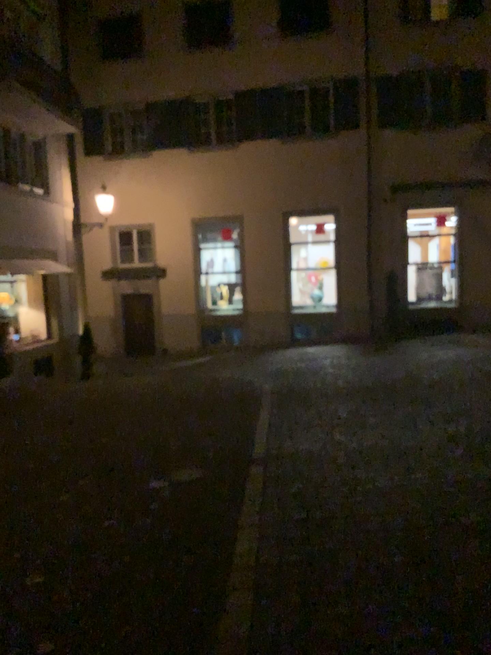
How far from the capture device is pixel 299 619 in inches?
106

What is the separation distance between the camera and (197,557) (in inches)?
135

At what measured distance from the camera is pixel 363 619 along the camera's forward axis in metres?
2.66

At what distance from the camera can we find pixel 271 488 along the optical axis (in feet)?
15.2

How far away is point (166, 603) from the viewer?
290 centimetres

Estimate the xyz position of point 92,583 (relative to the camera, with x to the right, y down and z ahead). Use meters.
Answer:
(-0.86, 1.49, 3.14)

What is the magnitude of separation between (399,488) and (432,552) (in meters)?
1.09

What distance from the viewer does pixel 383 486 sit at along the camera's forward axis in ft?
14.7

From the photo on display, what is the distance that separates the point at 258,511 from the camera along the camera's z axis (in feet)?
13.7

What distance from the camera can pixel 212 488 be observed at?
475 centimetres

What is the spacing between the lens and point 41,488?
15.5 feet

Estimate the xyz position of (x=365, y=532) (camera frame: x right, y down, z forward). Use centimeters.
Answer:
(81, 141, 368)

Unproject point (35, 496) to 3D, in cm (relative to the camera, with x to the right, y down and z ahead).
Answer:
(-171, 145, 455)

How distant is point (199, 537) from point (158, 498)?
2.94 ft

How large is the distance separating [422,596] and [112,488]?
2.81 metres
